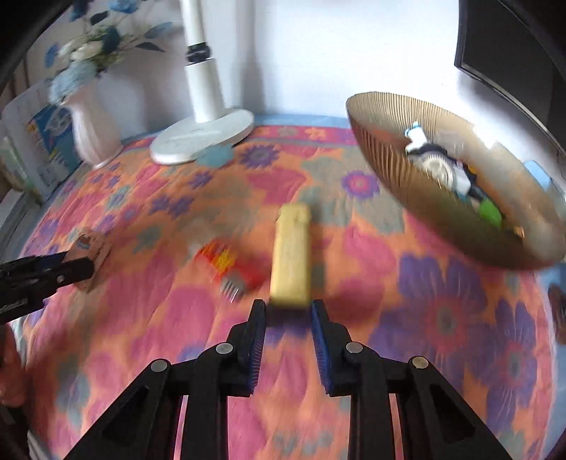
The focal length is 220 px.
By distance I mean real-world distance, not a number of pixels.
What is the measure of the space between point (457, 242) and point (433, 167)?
0.328ft

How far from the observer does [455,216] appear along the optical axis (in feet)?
0.290

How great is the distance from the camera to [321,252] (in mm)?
151

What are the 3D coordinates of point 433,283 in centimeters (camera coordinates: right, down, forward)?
(10.7, 2.4, 13.0)

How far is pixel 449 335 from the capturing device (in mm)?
107

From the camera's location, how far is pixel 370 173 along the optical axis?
20.3cm

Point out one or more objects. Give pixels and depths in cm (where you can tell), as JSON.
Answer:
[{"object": "red-yellow small pack", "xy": [226, 265], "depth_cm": 13.5}, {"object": "ribbed gold bowl", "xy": [389, 142]}, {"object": "yellow block", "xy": [292, 257], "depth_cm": 13.6}]

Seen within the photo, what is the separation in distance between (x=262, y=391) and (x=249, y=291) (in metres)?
0.062

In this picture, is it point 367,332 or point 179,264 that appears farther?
point 179,264

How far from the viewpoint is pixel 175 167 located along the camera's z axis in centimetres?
22.7

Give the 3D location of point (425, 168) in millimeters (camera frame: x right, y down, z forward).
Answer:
(134, -79, 167)

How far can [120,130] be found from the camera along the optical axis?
0.355 metres

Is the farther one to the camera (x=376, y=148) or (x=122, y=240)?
(x=122, y=240)

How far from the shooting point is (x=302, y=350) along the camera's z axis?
0.369 ft

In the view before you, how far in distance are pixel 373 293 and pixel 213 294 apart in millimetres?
103

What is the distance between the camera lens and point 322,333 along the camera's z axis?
8.7 cm

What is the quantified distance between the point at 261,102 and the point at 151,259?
1.083 ft

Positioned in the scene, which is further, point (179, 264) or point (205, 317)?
point (179, 264)
